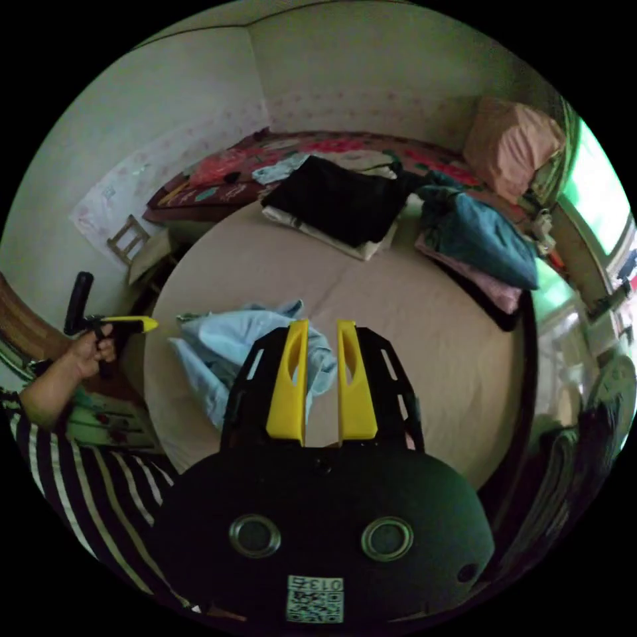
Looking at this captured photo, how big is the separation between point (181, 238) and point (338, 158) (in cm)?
133.3

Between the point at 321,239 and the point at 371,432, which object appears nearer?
the point at 371,432

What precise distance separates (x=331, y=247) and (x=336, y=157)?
0.95 m

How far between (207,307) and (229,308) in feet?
0.22

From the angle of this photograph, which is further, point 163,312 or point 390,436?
point 163,312

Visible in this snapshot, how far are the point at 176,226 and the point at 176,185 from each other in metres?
0.47

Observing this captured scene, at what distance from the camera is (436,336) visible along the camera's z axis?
1.008 ft

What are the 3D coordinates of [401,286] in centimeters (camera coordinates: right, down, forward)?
(16.6, -8.0, 35.8)

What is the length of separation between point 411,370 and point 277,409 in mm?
282

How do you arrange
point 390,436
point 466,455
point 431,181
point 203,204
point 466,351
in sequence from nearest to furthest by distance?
point 390,436, point 466,455, point 466,351, point 431,181, point 203,204

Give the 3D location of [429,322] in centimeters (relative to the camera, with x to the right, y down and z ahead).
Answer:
(20.6, -0.5, 31.9)

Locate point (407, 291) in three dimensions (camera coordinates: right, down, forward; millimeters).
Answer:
(174, -68, 351)

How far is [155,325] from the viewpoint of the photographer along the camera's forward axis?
1.277 feet

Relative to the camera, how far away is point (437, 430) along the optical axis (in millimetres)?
241

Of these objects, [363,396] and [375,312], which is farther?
[375,312]

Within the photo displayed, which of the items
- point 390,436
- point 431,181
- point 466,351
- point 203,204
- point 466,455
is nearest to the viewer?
point 390,436

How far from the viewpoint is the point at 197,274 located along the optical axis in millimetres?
441

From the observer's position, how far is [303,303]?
36.1 centimetres

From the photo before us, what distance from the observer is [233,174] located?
0.86 m

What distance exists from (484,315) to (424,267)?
17.2cm

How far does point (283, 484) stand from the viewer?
1.58 inches

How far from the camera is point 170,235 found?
3.571 ft

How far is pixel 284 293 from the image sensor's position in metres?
0.38
